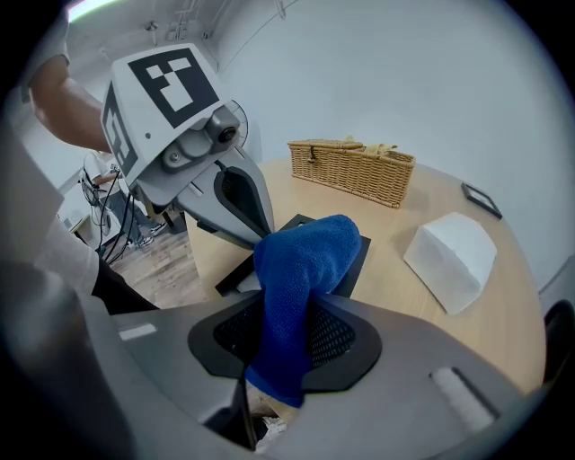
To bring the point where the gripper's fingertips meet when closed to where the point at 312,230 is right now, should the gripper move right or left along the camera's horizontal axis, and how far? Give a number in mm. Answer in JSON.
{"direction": "right", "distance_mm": 25}

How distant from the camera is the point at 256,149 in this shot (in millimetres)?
1834

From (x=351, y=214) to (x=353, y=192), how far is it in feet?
0.270

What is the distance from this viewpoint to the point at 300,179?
1.258 feet

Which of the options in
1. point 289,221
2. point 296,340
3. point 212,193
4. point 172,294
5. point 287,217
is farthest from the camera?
point 172,294

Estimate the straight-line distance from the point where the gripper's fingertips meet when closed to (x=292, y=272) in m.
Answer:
0.035

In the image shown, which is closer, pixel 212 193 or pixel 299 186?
pixel 212 193

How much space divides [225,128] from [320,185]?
278 millimetres

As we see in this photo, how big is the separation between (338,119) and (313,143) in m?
0.809

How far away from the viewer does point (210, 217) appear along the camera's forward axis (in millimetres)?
105

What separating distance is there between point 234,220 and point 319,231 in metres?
0.076

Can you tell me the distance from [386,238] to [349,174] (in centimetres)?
16.3

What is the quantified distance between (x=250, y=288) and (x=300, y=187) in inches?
10.68

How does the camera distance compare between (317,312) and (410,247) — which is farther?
(410,247)

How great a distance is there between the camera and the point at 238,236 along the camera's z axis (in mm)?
123

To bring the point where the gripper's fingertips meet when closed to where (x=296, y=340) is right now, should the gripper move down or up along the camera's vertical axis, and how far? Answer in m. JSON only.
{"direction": "down", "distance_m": 0.021}

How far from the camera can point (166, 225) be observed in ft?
5.278

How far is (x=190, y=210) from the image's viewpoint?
0.309 ft

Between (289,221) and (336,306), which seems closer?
(336,306)

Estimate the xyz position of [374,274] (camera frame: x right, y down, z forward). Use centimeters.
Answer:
(9.5, 5.5, 13.2)

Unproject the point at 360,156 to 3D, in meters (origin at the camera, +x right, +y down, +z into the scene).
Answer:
(0.141, -0.133, 0.232)

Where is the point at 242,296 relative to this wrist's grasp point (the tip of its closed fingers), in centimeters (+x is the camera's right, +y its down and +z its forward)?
(-2.4, -0.4, -2.3)

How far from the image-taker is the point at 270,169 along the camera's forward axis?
0.507m

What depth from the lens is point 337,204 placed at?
254 mm

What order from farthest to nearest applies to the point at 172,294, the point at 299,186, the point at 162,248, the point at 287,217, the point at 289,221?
the point at 162,248 > the point at 172,294 > the point at 299,186 > the point at 287,217 > the point at 289,221

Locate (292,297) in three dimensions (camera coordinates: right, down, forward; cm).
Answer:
(0.2, 4.4, 7.7)

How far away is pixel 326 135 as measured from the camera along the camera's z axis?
941 mm
